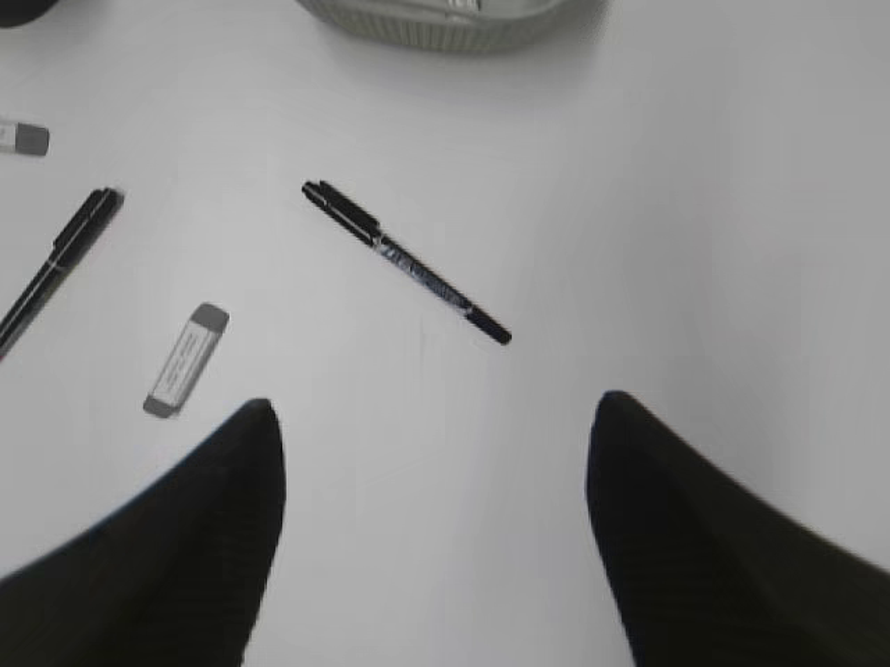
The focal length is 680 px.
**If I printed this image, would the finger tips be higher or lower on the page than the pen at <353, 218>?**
In the image, the finger tips appear lower than the pen at <353, 218>.

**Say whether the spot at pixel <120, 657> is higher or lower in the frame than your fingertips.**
In the frame, the spot at pixel <120, 657> appears lower than the fingertips.

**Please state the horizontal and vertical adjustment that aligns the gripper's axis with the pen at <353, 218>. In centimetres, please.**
In the tool frame, pointing the fingers straight at the pen at <353, 218> calls for a shift of 4.1 cm to the left and 3.3 cm down.

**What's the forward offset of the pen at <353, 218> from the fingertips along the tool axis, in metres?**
Measured along the approach axis, the fingertips are short of the pen at <353, 218> by 0.250 m.

